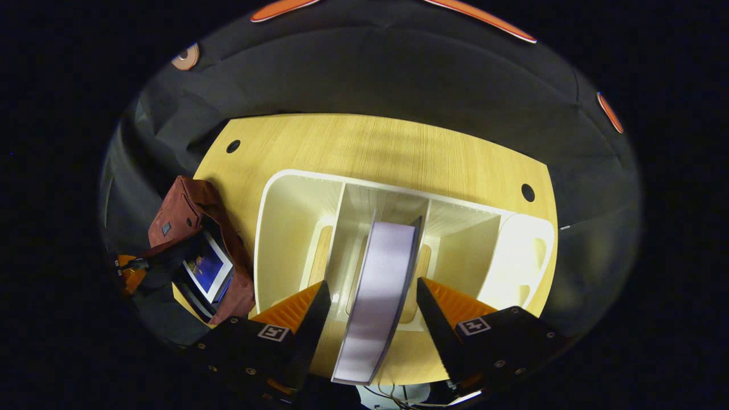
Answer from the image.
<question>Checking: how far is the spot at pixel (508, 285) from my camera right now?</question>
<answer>14.5 cm.</answer>
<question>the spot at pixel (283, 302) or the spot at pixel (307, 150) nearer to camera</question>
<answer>The spot at pixel (283, 302).</answer>
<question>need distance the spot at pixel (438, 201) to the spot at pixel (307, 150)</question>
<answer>34.8 cm.</answer>
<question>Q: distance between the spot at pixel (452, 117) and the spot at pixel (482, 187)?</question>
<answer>19.1 cm.</answer>
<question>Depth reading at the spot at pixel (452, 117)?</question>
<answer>32.2 cm.</answer>
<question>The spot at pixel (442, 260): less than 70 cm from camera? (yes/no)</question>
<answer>Yes.</answer>
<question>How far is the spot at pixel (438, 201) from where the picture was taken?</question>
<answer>16.0 cm.</answer>
